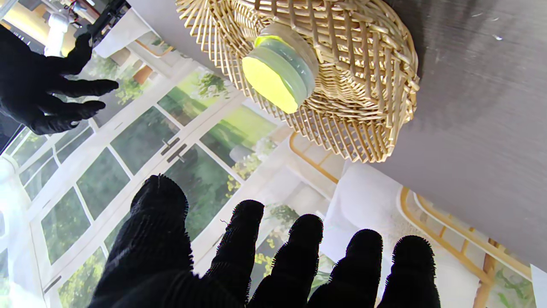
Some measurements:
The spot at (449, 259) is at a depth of 393 mm.
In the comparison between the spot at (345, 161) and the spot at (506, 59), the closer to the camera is the spot at (506, 59).
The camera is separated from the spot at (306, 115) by 336 mm.
